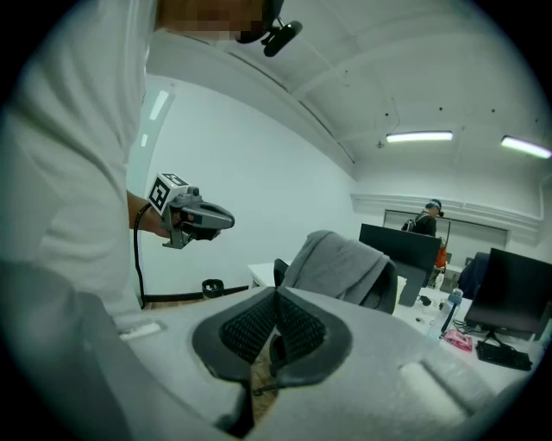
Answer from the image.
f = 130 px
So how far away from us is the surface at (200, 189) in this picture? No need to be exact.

about 1.3 m

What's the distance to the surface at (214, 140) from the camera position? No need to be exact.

about 1.3 m

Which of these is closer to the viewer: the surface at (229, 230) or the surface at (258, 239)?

the surface at (229, 230)

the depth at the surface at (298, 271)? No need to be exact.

about 0.3 m

